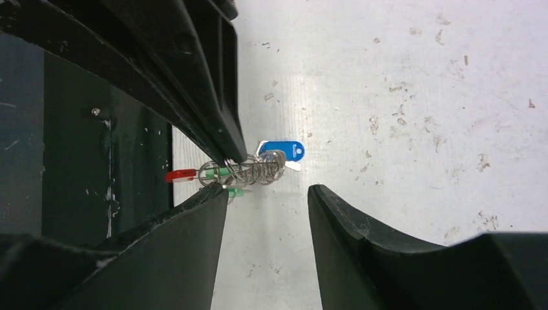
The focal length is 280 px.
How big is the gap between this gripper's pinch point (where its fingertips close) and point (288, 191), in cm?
16.0

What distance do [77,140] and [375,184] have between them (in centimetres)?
33.0

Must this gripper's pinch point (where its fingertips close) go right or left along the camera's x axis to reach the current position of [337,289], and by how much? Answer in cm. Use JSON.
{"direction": "right", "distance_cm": 2.3}

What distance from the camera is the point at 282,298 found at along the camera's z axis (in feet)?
0.97

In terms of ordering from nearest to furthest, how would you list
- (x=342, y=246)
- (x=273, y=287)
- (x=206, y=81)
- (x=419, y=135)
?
(x=342, y=246) → (x=206, y=81) → (x=273, y=287) → (x=419, y=135)

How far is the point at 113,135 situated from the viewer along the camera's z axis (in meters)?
0.30

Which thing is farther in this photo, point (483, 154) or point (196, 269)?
point (483, 154)

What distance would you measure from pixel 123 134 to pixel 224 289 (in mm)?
199

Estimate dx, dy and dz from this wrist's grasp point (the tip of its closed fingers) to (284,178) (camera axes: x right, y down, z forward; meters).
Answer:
(0.016, 0.008, 0.158)

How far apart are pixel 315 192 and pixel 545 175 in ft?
1.16

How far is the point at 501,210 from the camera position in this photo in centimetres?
31.4

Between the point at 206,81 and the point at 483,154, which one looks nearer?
the point at 206,81

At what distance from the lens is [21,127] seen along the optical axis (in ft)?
0.99

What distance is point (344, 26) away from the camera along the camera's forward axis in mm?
328

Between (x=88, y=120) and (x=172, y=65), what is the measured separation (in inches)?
9.83

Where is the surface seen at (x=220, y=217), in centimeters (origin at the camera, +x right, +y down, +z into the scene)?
(-2.5, 3.0, 13.3)

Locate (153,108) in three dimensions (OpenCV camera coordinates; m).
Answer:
(-0.054, -0.021, 0.128)

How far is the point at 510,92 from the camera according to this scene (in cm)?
32.8

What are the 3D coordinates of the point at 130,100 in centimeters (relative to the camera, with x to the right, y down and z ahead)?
(-15.6, -6.0, 30.8)

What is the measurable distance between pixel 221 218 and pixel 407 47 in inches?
12.13

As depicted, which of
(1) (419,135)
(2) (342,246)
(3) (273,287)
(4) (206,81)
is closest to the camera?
(2) (342,246)

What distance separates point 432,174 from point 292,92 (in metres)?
0.18

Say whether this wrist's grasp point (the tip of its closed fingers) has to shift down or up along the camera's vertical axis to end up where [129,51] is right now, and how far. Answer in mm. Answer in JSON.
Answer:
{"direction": "up", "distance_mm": 57}

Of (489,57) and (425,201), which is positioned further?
(489,57)

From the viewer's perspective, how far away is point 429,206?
1.020 feet

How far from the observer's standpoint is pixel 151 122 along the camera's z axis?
1.009 feet

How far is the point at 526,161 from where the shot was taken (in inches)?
12.63
